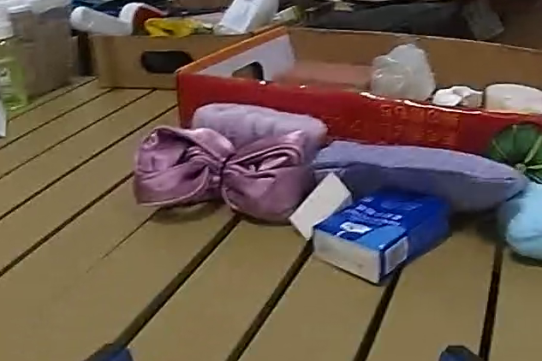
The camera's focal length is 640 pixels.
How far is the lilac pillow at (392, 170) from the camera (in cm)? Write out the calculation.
Physical span ≈ 13.6 cm
Opposite edges: (315, 158), (520, 192)
Apparent span = √((520 - 315)² + (192 - 158)²) = 208 px
Depth = focal length · physical span / apparent span = 640 · 13.6 / 208 = 41.8 cm
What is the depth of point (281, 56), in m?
0.678
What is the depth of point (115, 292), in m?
0.355
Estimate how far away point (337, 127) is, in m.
0.473
